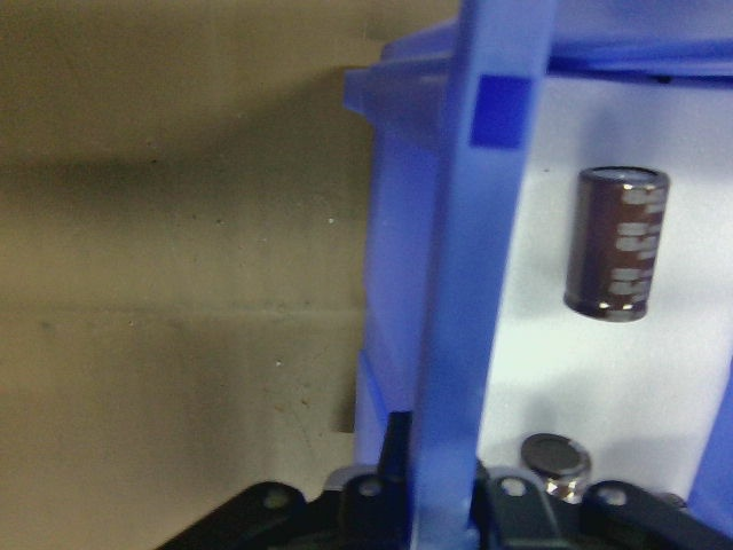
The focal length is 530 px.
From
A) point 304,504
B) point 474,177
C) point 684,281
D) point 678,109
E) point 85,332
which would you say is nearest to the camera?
point 474,177

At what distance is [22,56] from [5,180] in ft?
0.161

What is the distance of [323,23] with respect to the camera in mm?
203

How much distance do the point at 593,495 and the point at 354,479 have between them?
48 mm

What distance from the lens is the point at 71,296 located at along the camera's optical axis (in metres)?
0.231

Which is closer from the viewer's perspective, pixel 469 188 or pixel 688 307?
pixel 469 188

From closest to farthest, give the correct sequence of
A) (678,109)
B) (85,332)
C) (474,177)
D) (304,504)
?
(474,177)
(304,504)
(678,109)
(85,332)

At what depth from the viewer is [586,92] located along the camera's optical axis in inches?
7.03

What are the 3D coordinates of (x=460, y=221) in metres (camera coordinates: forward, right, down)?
(0.077, 0.013, -0.008)

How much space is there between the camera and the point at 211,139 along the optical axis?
0.702ft

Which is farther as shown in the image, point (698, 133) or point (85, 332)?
point (85, 332)

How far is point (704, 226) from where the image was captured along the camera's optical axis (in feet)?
0.655

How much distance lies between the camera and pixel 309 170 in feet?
0.725

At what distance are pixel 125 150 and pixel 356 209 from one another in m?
0.096

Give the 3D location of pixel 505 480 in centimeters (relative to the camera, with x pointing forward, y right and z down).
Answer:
(11.6, 2.9, 4.5)

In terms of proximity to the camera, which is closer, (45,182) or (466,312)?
(466,312)

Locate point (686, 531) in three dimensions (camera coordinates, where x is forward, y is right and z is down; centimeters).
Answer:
(9.6, 5.7, 4.6)

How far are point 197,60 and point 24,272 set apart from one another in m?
0.117

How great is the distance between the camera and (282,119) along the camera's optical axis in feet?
0.701

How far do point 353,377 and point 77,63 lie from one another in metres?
0.175

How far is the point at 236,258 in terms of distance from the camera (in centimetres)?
23.1

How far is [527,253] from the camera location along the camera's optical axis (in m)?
0.197

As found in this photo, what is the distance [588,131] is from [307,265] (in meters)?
0.124
